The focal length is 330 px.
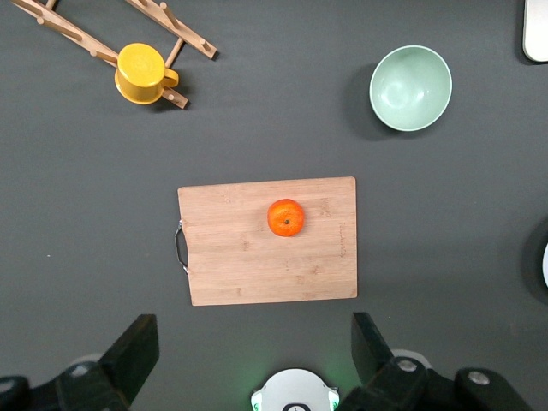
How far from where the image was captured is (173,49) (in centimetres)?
57.8

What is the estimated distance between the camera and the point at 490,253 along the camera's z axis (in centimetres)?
64.4

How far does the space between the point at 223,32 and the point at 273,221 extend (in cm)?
34.2

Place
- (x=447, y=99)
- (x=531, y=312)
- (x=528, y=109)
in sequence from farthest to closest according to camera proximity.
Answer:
(x=531, y=312)
(x=528, y=109)
(x=447, y=99)

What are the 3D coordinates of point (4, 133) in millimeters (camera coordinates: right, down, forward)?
(-505, -141, 611)

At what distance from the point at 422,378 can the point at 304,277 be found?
1.824 feet

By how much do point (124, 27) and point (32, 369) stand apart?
71.7 centimetres

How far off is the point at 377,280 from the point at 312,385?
0.257 m

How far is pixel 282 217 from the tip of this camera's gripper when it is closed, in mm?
406

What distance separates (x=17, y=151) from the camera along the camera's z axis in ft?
2.024

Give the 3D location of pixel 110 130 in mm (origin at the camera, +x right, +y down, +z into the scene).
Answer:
(-306, -145, 609)

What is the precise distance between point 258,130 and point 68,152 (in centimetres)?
35.9

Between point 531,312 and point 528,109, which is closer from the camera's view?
point 528,109

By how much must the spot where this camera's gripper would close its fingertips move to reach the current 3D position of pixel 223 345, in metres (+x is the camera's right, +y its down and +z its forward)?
(-0.101, 0.221, 0.523)

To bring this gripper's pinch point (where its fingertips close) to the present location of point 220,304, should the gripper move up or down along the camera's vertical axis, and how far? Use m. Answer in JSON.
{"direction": "down", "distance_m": 0.128}

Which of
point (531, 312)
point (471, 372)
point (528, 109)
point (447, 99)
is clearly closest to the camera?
point (471, 372)

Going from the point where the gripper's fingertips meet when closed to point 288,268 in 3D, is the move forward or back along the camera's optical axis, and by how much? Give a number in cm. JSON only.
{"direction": "forward", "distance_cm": 48.1}

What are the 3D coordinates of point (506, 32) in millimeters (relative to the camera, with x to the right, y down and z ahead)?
(398, -307, 571)

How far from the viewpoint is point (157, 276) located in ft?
2.166

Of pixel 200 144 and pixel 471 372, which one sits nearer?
pixel 471 372

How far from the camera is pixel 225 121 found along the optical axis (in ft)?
1.983

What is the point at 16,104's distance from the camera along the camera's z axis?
1.975 ft

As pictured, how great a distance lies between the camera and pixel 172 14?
1.694ft

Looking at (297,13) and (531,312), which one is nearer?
(297,13)

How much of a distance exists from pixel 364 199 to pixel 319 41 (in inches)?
11.54

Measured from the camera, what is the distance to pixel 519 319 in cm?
66.9

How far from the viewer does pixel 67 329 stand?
0.684 m
